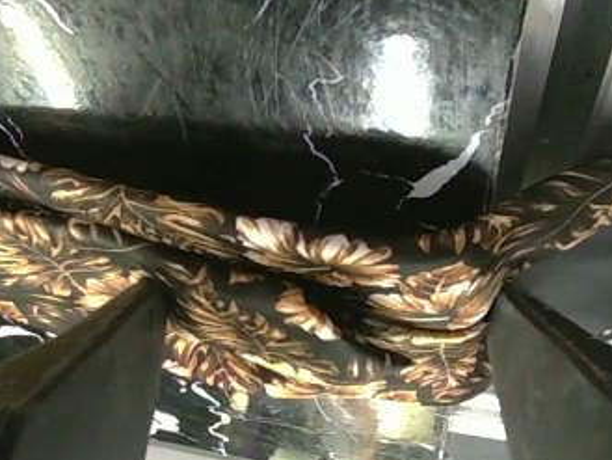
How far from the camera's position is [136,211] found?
0.393 feet

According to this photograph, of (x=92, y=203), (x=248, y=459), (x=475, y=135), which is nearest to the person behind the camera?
(x=475, y=135)

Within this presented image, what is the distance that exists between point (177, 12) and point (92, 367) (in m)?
0.05

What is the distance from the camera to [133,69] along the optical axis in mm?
103

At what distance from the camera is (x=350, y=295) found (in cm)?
11.9

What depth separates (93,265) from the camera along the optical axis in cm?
13.4

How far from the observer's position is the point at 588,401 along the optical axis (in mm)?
90

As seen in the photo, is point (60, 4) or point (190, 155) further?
point (190, 155)

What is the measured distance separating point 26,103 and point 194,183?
2.9 cm

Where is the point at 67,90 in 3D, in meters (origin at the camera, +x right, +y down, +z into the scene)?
(-0.036, -0.021, 0.111)

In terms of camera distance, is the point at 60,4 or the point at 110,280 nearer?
the point at 60,4

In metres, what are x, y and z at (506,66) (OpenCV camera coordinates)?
(0.024, -0.020, 0.086)

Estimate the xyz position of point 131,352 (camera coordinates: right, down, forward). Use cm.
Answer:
(-2.9, 2.0, 12.3)

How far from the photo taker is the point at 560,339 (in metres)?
0.11

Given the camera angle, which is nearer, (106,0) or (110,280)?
(106,0)

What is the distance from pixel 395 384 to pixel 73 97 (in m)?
0.07

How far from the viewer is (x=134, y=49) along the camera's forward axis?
0.326 feet

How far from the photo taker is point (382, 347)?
12.9 centimetres

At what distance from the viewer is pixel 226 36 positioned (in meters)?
0.09

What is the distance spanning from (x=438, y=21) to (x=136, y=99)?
0.05 meters

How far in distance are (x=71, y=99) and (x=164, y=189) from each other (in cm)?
2.3

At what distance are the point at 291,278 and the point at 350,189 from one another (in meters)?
0.02

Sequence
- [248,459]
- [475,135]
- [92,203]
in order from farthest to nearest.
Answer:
[248,459]
[92,203]
[475,135]
